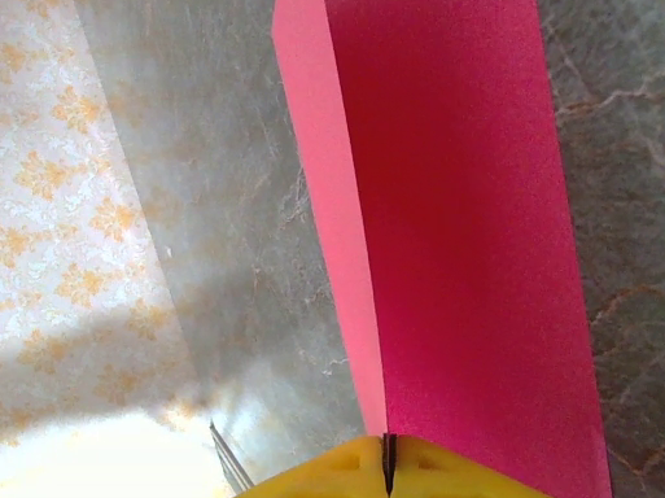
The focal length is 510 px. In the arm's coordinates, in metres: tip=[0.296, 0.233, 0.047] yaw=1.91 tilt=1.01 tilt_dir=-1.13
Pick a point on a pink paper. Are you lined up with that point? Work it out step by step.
Pink paper: at (485, 348)
Spot straight below the gripper: (494, 411)
Gap right in the image ≈ -0.005 m
Gap up in the image ≈ 0.012 m
Image right, in the arm's axes = (cos(yaw), sin(yaw)) = (cos(1.91), sin(1.91)) = (-0.333, 0.943)
Image up, in the arm's axes = (-sin(yaw), cos(yaw)) = (-0.943, -0.333)
Move = gap right × image right + gap up × image up = -0.005 × (-0.333, 0.943) + 0.012 × (-0.943, -0.333) = (-0.010, -0.009) m
New position = tip + move = (0.296, 0.233) + (-0.010, -0.009) = (0.286, 0.224) m
Distance to move = √((-0.010)² + (-0.009)²) = 0.013 m
Lined up (within 0.02 m)? 0.013 < 0.02, so yes
